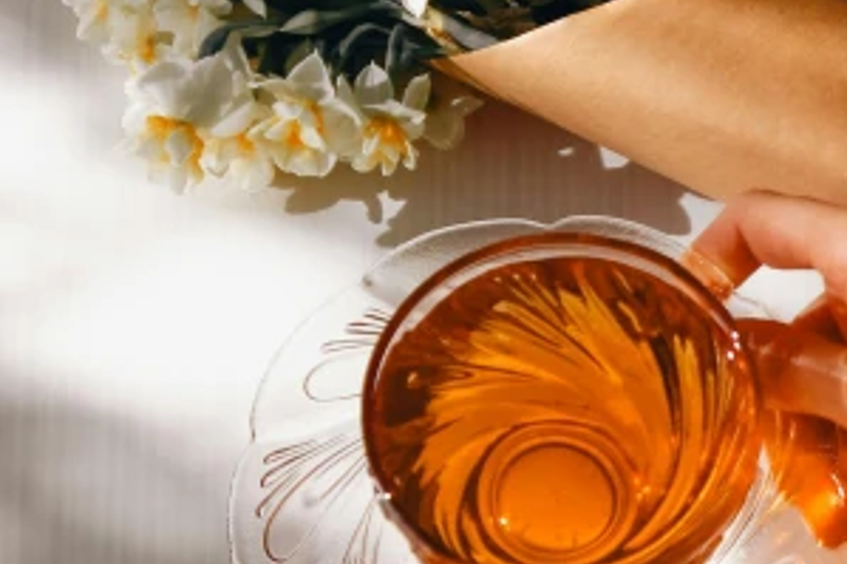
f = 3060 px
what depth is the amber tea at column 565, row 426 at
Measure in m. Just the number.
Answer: 0.684
